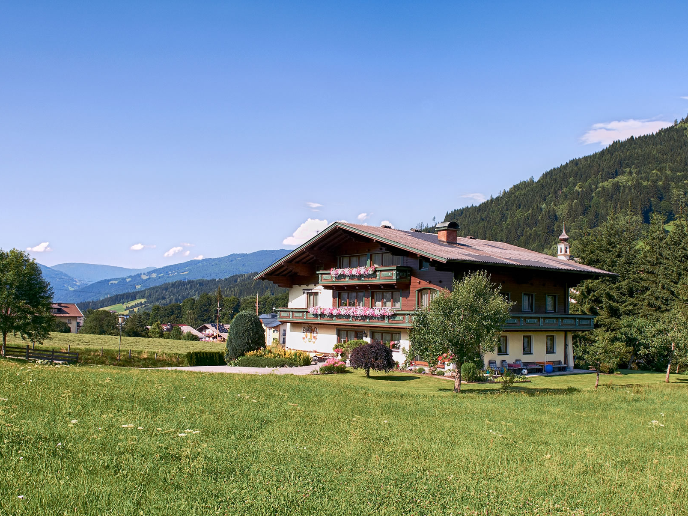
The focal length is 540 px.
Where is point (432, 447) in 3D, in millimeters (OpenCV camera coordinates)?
(1805, 3886, 11061)

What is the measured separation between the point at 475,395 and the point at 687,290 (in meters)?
32.9

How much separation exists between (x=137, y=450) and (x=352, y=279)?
1251 inches

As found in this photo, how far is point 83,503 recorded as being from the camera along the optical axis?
6.65 metres

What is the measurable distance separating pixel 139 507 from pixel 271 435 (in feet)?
14.7

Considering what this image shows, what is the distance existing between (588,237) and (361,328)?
32098 millimetres

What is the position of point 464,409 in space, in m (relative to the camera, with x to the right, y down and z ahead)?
(3.78, 4.76, 17.02)

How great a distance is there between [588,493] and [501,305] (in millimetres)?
15195

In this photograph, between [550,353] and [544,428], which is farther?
[550,353]

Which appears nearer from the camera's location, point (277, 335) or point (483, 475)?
point (483, 475)

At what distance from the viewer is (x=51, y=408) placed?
450 inches

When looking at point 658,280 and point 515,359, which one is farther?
point 658,280

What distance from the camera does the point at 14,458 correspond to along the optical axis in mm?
7842

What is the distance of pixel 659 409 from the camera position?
18602 mm

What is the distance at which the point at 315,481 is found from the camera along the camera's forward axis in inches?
328

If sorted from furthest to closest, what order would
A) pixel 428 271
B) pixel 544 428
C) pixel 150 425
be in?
1. pixel 428 271
2. pixel 544 428
3. pixel 150 425

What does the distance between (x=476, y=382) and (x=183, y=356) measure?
27.6 metres

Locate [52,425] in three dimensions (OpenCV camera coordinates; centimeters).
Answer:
(-542, 312, 995)

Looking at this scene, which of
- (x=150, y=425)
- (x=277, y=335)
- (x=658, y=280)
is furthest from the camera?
(x=277, y=335)

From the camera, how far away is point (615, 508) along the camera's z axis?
316 inches

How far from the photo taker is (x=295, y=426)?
12236 mm

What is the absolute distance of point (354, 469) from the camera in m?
9.11

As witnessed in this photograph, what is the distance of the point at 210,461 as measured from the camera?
8.83m
